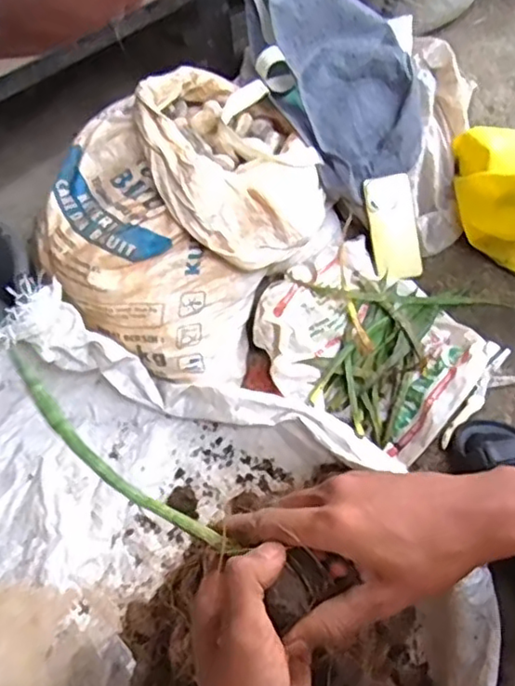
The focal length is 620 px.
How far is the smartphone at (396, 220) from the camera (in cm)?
102.8
